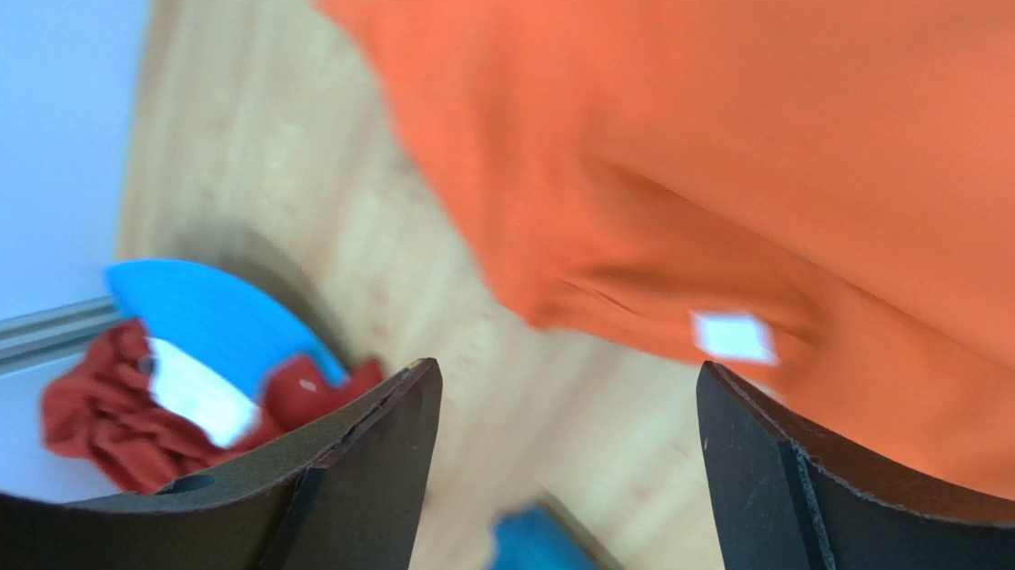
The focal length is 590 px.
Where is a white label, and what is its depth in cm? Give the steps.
Pixel: (735, 338)
Edges: (696, 339), (772, 339)
Size in pixels = 772 - 696 = 76 px
Real size ≈ 3.5 cm
Depth = focal length * real size / size in pixels = 590 * 3.5 / 76 = 27.2 cm
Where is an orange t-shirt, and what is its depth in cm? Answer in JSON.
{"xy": [824, 152], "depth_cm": 23.4}
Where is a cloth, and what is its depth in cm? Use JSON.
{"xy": [109, 427], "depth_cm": 39.7}
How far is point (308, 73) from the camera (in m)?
0.346
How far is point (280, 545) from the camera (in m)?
0.068
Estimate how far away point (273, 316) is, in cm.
36.9
